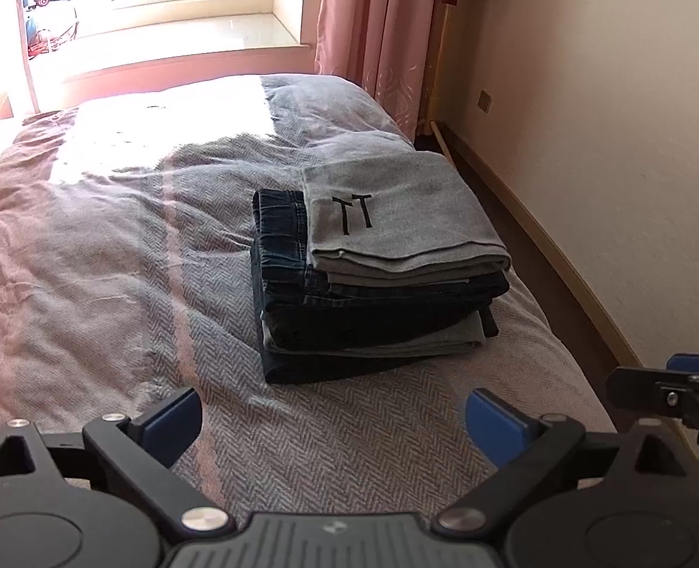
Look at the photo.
(1) Give me the range from the camera to the point at x=107, y=386. (in m)
Solution: 0.502 meters
(2) Which is nearer to the camera, would you say: the point at x=534, y=325 or the point at x=47, y=194?
Solution: the point at x=534, y=325
(3) Please report the distance between the lens and the point at x=0, y=371. (in m)
Solution: 0.478 meters
